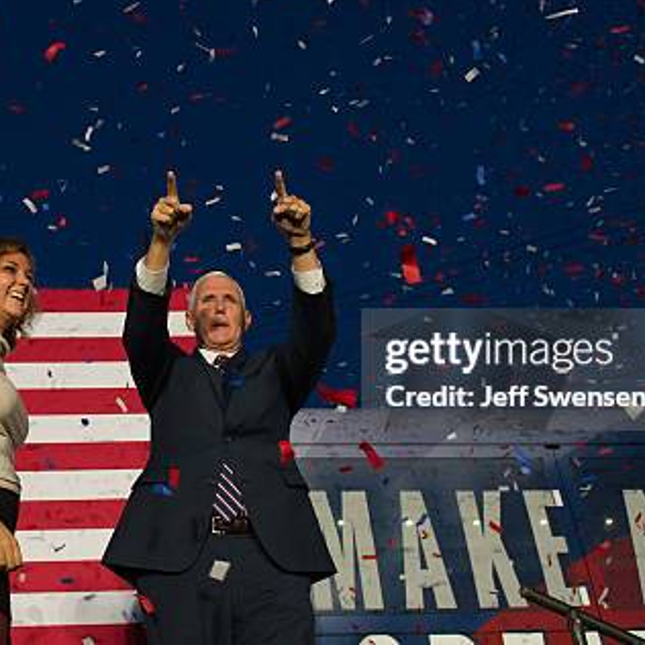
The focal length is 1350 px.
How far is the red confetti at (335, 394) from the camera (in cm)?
545.5
